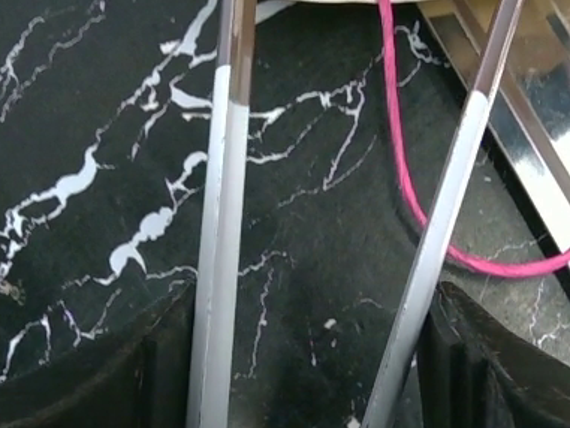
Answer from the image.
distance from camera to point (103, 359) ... 3.8 inches.
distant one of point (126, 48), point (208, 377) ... Point (126, 48).
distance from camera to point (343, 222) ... 8.7 inches.
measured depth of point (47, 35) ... 10.0 inches.
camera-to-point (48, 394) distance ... 3.3 inches.
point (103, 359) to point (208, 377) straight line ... 1.3 inches.
